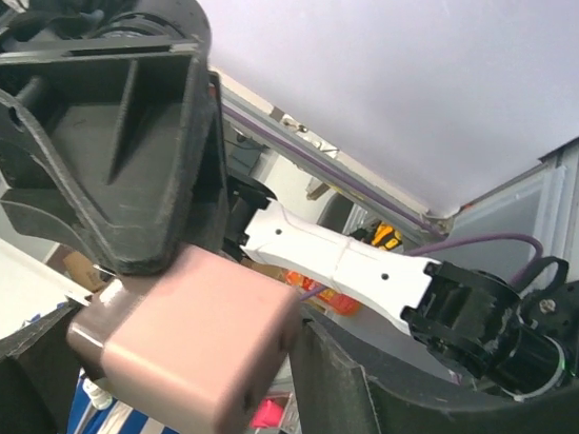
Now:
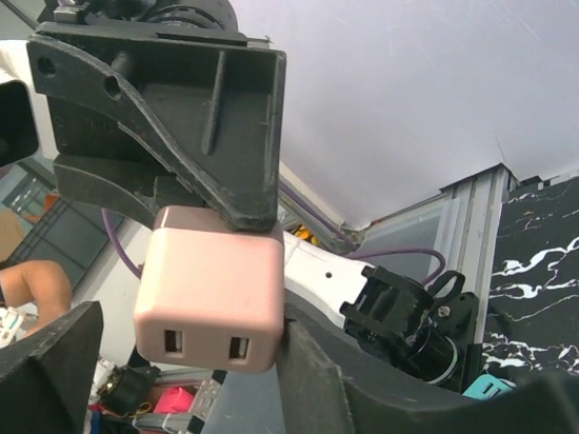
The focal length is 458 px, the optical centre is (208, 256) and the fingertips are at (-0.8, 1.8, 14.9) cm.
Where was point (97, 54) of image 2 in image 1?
[7, 83]
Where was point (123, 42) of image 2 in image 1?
[31, 67]
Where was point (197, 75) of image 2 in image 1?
[114, 91]
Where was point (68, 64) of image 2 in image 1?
out of view
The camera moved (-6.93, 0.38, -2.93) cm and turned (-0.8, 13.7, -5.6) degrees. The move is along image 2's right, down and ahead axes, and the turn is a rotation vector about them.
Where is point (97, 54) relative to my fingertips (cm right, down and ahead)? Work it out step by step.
Same point in image 1: (7, 83)
Lens distortion: small
With the camera's turn undone = (7, 83) rotated by (0.8, -13.7, 5.6) degrees = (-121, 22)
Disparity in x = -121 - 97 = -218 px
Pixels from centre = -121 - 208 = -329 px
Depth = (focal length * move right - pixels from centre * move ahead) / disparity = (458 * (-6.93) - (-329) * (-2.93)) / (-218) = (-3173.94 - 963.97) / (-218) = -4137.91 / (-218) = 19.0 cm
Right of the camera = (x - centre x) * depth / focal length = (97 - 208) * 19.0 / 458 = -4.6 cm
Down from the camera = (y - centre y) * depth / focal length = (54 - 256) * 19.0 / 458 = -8.4 cm
From the fingertips = (right, down, depth) - fingertips = (-4.6, -8.4, 19.0) - (-0.8, 1.8, 14.9) = (-3.8, -10.2, 4.1) cm
Between the fingers? no
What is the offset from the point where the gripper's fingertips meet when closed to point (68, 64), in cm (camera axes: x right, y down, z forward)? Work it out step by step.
Same point in image 1: out of view, so can't triangulate
Depth by eye ~ 17.3 cm
Right of the camera = (x - centre x) * depth / focal length = (68 - 208) * 17.3 / 458 = -5.3 cm
Down from the camera = (y - centre y) * depth / focal length = (64 - 256) * 17.3 / 458 = -7.3 cm
From the fingertips = (right, down, depth) - fingertips = (-5.3, -7.3, 17.3) - (-0.8, 1.8, 14.9) = (-4.5, -9.1, 2.4) cm
Between the fingers? no
